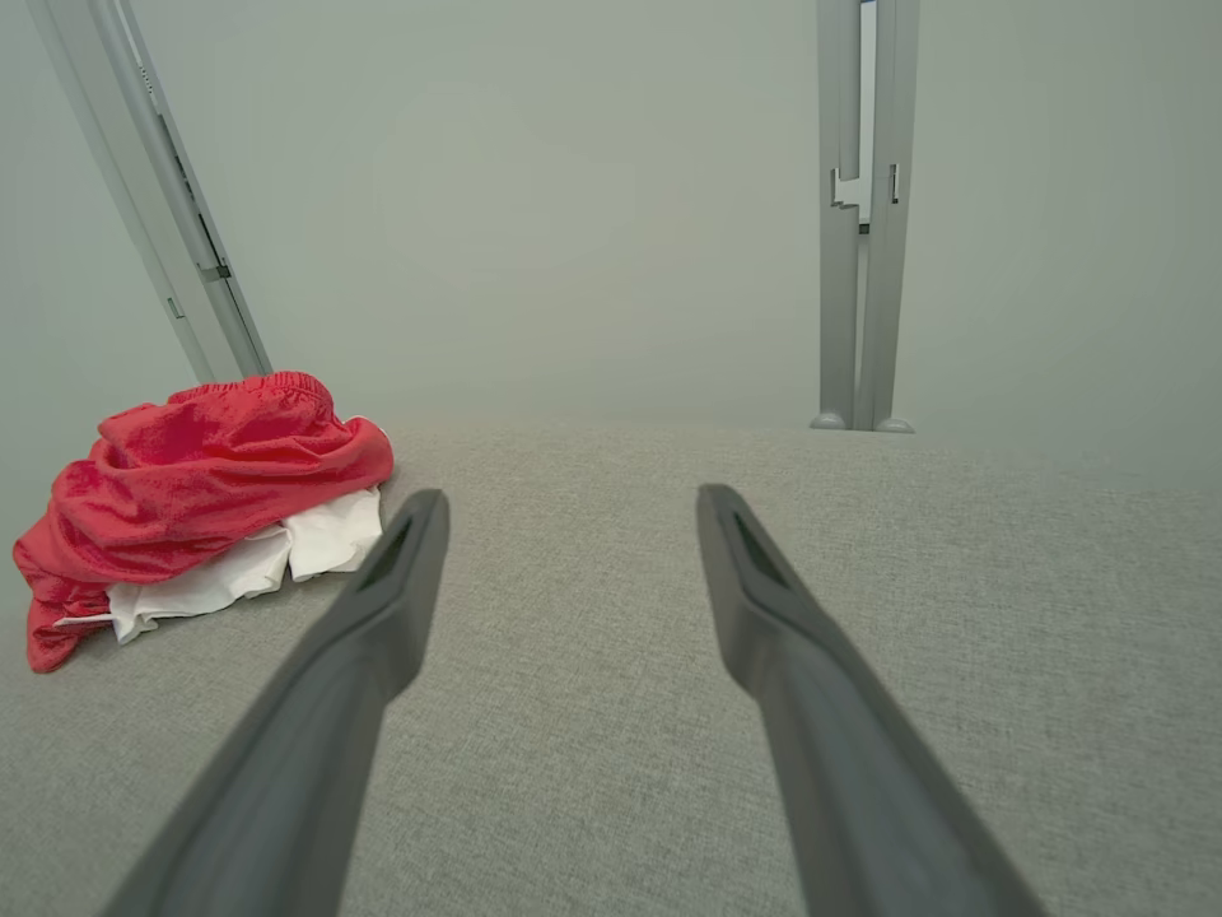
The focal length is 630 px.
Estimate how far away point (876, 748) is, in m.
0.06
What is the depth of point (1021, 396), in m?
0.61
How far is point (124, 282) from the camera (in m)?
1.00
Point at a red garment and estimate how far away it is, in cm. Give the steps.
Position in the image: (213, 462)
Endpoints: (24, 576), (332, 400)
Span in pixels = sqrt((332 - 24)**2 + (576 - 400)**2) = 355 px
True span ~ 21.9 cm
Depth = focal length * true span / span in pixels = 630 * 21.9 / 355 = 38.9 cm
